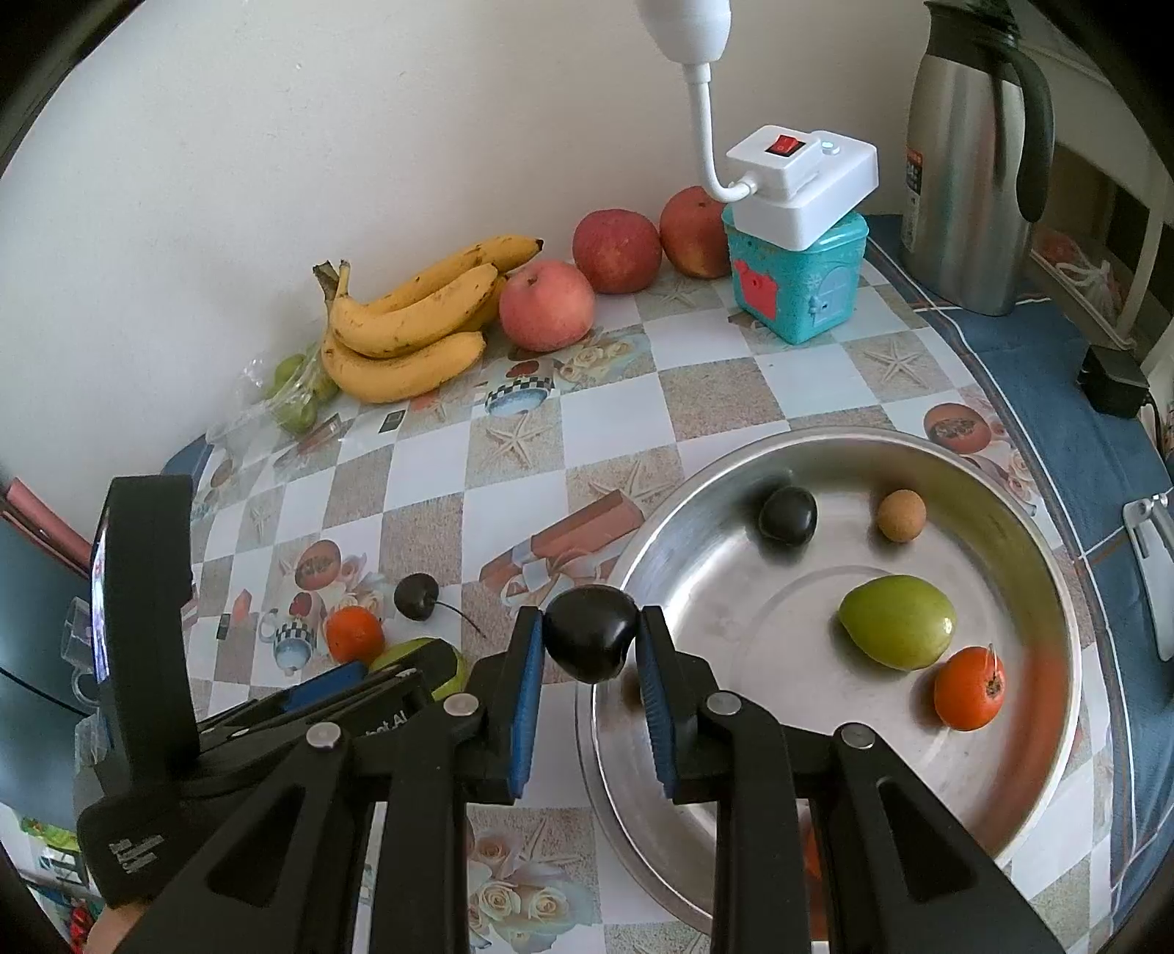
**Question:** How wide do my fingers need to spread to hold the dark glossy fruit, in cm?
**Answer:** about 2.3 cm

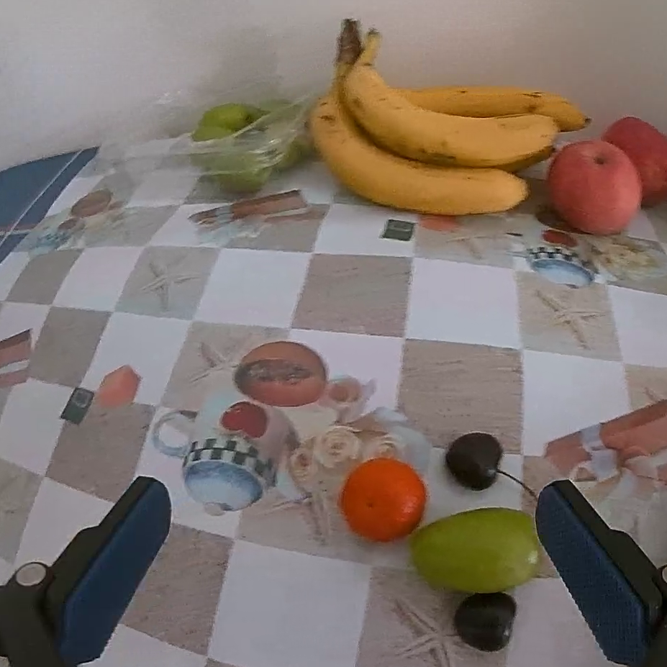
**Question:** How wide do my fingers need to spread to hold the orange tangerine, in cm?
**Answer:** about 3.7 cm

